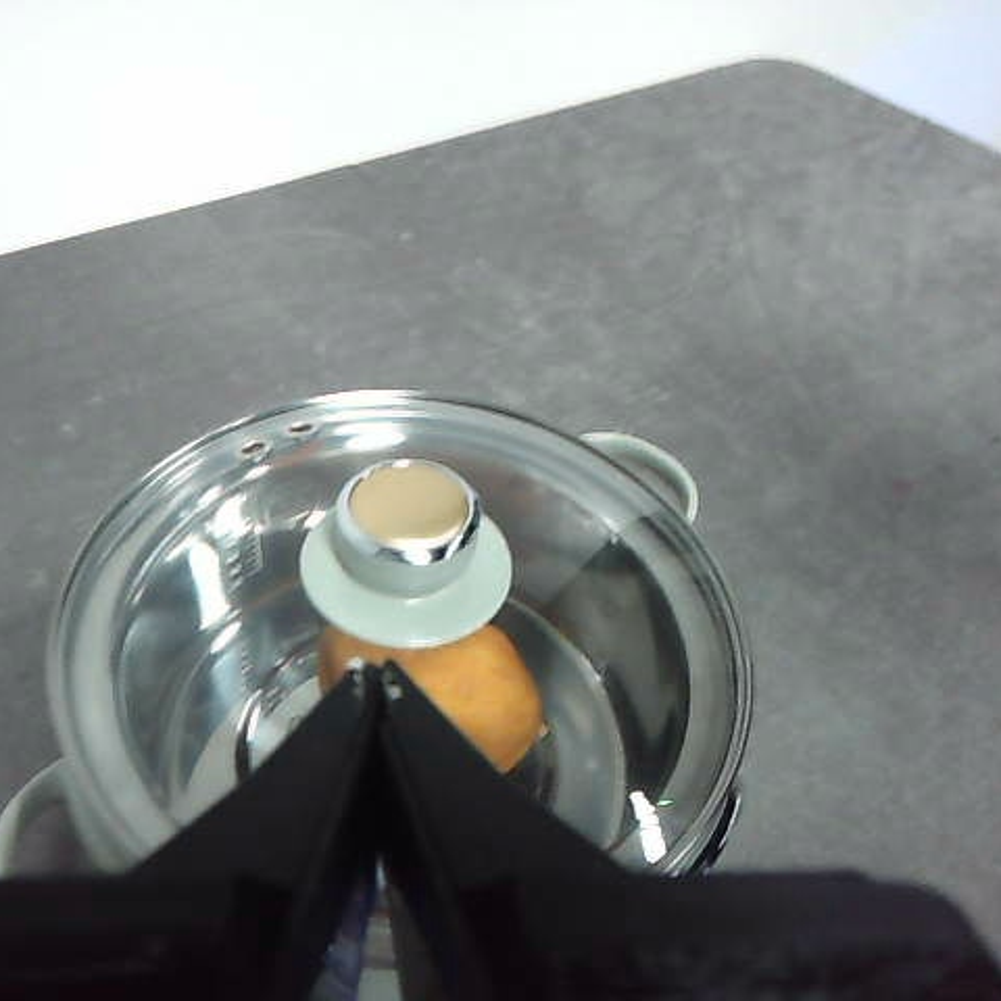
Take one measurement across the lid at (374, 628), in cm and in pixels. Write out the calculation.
True size ≈ 24.0 cm
Edge pixels: (55, 624), (741, 634)
Apparent size = √((741 - 55)² + (634 - 624)²) = 686 px
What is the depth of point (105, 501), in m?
0.568
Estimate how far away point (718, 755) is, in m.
0.304
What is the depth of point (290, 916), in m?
0.071
